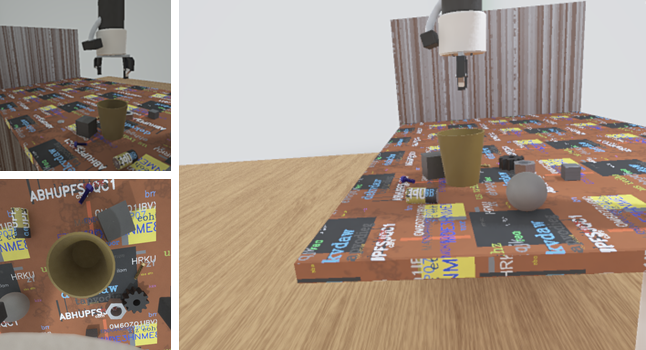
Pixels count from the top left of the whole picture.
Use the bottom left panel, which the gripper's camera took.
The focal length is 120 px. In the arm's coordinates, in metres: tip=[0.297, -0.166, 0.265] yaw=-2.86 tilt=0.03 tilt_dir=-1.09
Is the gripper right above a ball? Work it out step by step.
Ball: pixel (15, 305)
Going straight down, the gripper lands at: (91, 257)
Error right in the image ≈ -0.140 m
Error up in the image ≈ -0.079 m
Image right, in the arm's axes = (cos(yaw), sin(yaw)) = (cos(-2.86), sin(-2.86)) = (-0.961, -0.278)
Image up, in the arm's axes = (-sin(yaw), cos(yaw)) = (0.278, -0.961)
Move = error right · image right + error up · image up = -0.140 · (-0.961, -0.278) + (-0.079) · (0.278, -0.961) = (0.113, 0.115) m
Goal = tip + move = (0.297, -0.166) + (0.113, 0.115) = (0.410, -0.051) m
Distance to move = √(0.113² + 0.115²) = 0.161 m
Lined up (within 0.02 m)? 0.161 ≥ 0.02, so no
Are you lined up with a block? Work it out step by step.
Block: pixel (115, 221)
Going straight down, the gripper lands at: (91, 257)
Error right in the image ≈ 0.043 m
Error up in the image ≈ 0.065 m
Image right, in the arm's axes = (cos(yaw), sin(yaw)) = (cos(-2.86), sin(-2.86)) = (-0.961, -0.278)
Image up, in the arm's axes = (-sin(yaw), cos(yaw)) = (0.278, -0.961)
Move = error right · image right + error up · image up = 0.043 · (-0.961, -0.278) + 0.065 · (0.278, -0.961) = (-0.023, -0.074) m
Goal = tip + move = (0.297, -0.166) + (-0.023, -0.074) = (0.274, -0.240) m
Distance to move = √((-0.023)² + (-0.074)²) = 0.077 m
Lined up (within 0.02 m)? 0.077 ≥ 0.02, so no
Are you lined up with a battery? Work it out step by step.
Battery: pixel (21, 223)
Going straight down, the gripper lands at: (91, 257)
Error right in the image ≈ -0.117 m
Error up in the image ≈ 0.067 m
Image right, in the arm's axes = (cos(yaw), sin(yaw)) = (cos(-2.86), sin(-2.86)) = (-0.961, -0.278)
Image up, in the arm's axes = (-sin(yaw), cos(yaw)) = (0.278, -0.961)
Move = error right · image right + error up · image up = -0.117 · (-0.961, -0.278) + 0.067 · (0.278, -0.961) = (0.131, -0.032) m
Goal = tip + move = (0.297, -0.166) + (0.131, -0.032) = (0.428, -0.198) m
Distance to move = √(0.131² + (-0.032)²) = 0.135 m
Lined up (within 0.02 m)? 0.135 ≥ 0.02, so no
